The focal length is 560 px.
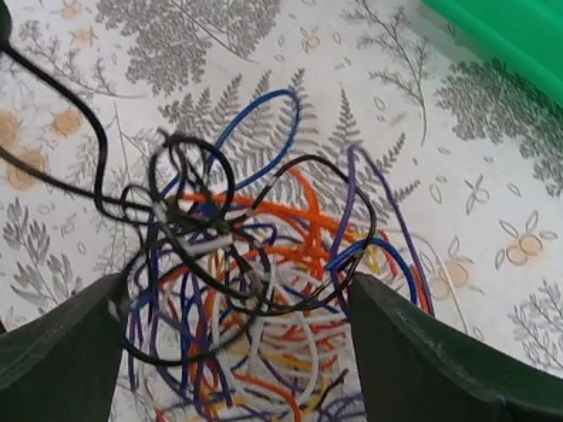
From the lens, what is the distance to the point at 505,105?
289mm

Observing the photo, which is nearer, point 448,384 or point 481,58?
point 448,384

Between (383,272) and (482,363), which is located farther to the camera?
(383,272)

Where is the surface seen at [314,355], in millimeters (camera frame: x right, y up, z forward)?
(15, -68, 261)

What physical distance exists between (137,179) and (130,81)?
7.1 cm

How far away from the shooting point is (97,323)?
4.62 inches

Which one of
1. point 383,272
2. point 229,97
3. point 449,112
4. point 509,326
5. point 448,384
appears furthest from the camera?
point 229,97

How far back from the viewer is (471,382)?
0.261 ft

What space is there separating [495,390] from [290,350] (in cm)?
19.4

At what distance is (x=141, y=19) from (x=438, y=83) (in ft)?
0.646

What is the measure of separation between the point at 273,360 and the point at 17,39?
0.967ft

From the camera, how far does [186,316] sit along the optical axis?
0.276 metres

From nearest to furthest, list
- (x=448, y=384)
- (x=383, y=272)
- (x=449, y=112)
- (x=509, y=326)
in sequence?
(x=448, y=384), (x=509, y=326), (x=383, y=272), (x=449, y=112)

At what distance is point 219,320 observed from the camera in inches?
10.79

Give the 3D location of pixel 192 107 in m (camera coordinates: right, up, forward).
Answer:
(-0.053, 0.062, 0.331)

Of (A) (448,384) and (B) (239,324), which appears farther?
(B) (239,324)

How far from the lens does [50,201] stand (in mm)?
329

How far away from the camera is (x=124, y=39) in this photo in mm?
364

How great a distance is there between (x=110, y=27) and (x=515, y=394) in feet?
1.189

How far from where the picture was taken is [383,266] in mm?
272

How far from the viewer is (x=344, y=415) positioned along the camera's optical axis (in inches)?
9.88

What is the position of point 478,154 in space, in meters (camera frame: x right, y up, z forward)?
(0.097, 0.028, 0.283)

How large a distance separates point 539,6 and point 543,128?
5.8 cm
